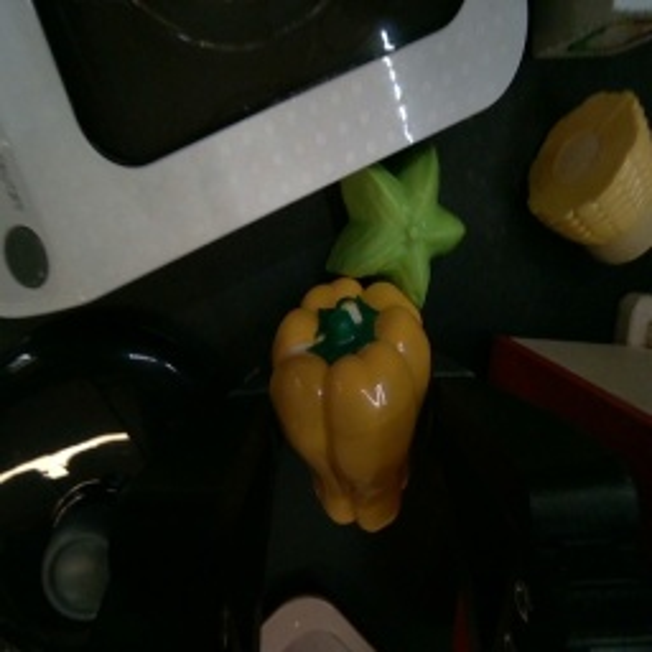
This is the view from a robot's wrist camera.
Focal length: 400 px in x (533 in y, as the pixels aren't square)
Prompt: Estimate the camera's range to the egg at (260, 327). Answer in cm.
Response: This image doesn't seem to have an egg in it.

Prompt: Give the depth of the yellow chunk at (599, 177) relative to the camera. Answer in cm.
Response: about 13.3cm

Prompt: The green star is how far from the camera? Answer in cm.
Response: about 13.2cm

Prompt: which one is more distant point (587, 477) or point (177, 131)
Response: point (177, 131)

